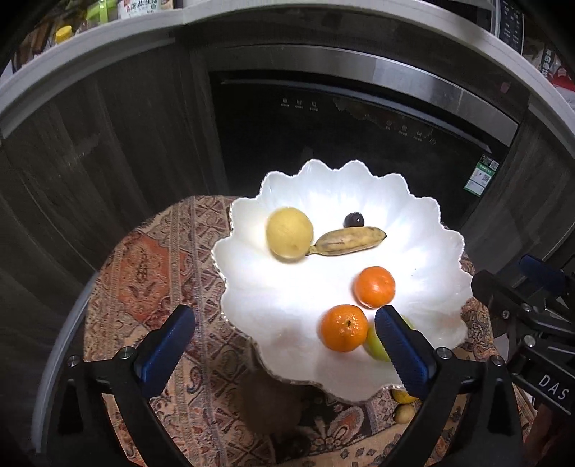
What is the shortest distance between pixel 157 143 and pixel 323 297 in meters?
0.420

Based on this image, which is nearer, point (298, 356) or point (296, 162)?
point (298, 356)

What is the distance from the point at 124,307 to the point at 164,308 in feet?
0.220

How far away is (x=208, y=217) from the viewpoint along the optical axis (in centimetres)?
32.0

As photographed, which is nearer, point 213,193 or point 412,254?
point 412,254

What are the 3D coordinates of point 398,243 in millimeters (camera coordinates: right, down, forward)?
(157, -1, 277)

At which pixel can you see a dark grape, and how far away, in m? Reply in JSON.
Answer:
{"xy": [354, 220], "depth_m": 0.276}

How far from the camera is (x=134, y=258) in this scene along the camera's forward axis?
0.903ft

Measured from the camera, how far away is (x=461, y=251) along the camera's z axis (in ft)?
0.671

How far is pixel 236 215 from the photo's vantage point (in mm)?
239

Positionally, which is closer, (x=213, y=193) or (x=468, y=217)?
(x=468, y=217)

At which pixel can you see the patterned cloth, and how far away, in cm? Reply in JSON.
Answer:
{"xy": [162, 259], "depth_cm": 27.7}

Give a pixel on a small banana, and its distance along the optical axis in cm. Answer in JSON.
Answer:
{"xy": [349, 241], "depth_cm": 25.4}

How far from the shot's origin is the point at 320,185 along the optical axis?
0.956 feet

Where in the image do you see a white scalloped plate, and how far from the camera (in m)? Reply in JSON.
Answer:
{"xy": [288, 284], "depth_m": 0.249}

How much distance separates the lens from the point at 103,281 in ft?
0.819

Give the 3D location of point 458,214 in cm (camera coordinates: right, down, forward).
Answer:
(36.8, -6.2, 35.8)

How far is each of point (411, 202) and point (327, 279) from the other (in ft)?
0.529

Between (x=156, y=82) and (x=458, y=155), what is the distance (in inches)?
22.37

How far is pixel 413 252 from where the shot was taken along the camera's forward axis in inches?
10.36

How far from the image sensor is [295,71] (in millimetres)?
294

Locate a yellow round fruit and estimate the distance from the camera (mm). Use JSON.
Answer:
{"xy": [289, 234], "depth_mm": 228}
